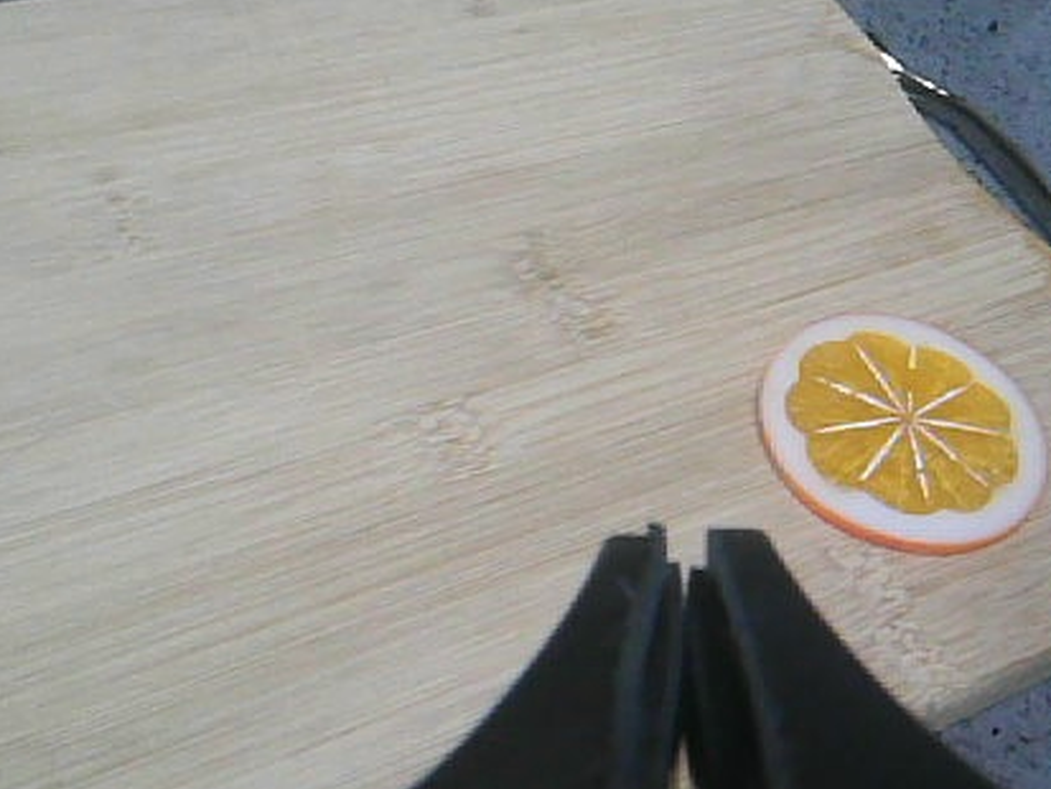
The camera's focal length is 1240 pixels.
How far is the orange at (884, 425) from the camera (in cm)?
24.4
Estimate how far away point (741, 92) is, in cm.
32.0
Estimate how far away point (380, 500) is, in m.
0.227
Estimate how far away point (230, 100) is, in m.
0.292
